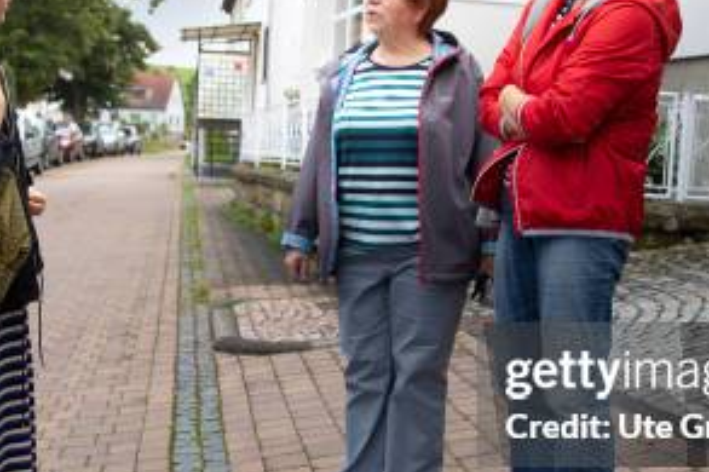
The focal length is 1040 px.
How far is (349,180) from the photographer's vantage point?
330 centimetres

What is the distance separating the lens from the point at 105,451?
4.51 meters

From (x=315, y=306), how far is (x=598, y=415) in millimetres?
5032

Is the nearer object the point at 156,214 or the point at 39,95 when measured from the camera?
the point at 156,214

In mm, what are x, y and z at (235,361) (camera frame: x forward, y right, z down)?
(6091, -695, 737)

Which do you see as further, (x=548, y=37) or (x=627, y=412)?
(x=627, y=412)

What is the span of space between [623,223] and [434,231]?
646mm

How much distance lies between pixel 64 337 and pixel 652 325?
3.86 m

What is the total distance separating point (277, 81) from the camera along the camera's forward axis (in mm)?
23822

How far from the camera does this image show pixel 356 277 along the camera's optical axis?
3360mm

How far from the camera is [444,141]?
10.3 feet

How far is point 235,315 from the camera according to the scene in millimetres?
7440

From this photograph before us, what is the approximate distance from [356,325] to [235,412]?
1.82 m

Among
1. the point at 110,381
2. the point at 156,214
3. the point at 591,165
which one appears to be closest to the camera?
the point at 591,165

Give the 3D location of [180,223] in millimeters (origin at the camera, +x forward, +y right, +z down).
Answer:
(14981, -2514, -175)

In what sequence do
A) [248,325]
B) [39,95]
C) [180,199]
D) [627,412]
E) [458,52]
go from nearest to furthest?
[458,52]
[627,412]
[248,325]
[180,199]
[39,95]

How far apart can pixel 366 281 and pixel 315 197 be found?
0.34 meters

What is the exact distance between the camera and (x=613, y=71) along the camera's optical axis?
2587mm

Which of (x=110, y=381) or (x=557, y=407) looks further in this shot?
(x=110, y=381)

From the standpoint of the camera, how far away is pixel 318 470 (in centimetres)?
411

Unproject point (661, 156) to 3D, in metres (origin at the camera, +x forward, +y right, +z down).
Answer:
(8.83, 2.60, -0.68)

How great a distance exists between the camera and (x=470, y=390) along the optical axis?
5.18m

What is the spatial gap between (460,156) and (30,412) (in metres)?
1.44
